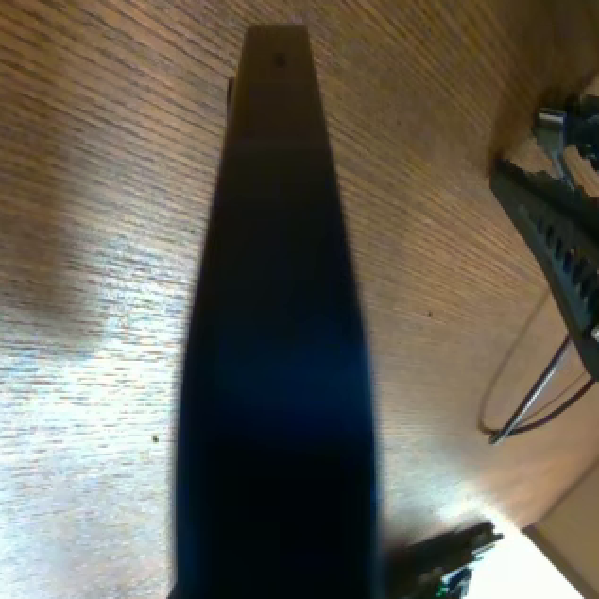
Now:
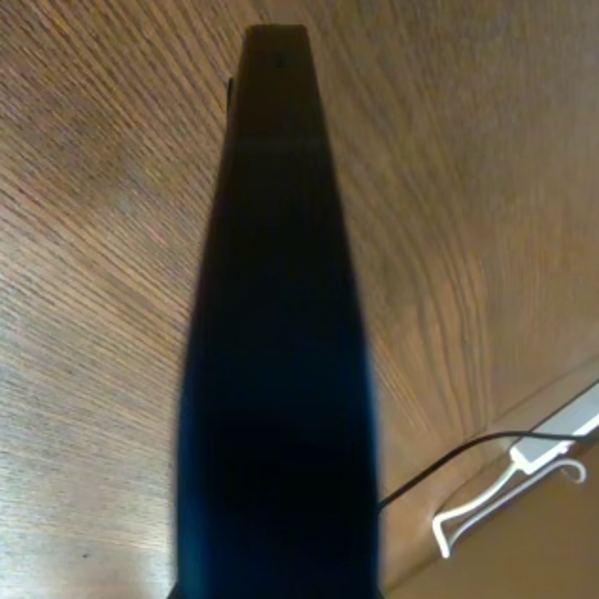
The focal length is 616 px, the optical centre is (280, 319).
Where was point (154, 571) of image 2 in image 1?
hidden
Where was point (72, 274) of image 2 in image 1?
[144, 84]
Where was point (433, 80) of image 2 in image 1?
out of view
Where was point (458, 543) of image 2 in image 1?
out of view
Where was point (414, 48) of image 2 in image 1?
out of view
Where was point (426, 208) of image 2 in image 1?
out of view
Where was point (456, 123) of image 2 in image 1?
out of view
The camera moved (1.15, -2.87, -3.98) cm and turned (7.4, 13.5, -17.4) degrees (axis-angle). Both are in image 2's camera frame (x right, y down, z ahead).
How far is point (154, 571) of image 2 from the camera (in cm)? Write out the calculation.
Same point in image 1: hidden, so can't triangulate
Depth by eye ≈ 34.4 cm
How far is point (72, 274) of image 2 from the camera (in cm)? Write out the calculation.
Same point in image 1: (144, 84)
Lens distortion: small
Corrected for the turn = (144, 84) rotated by (-7.4, -13.5, 17.4) degrees = (62, 106)
Shift in y = 106 - 274 = -168 px
Pixels from centre = 106 - 319 = -213 px
Depth = (focal length * move down - pixels from centre * move ahead) / shift = (616 * (-2.87) - (-213) * (-3.98)) / (-168) = (-1767.92 - 847.74) / (-168) = -2615.66 / (-168) = 15.6 cm
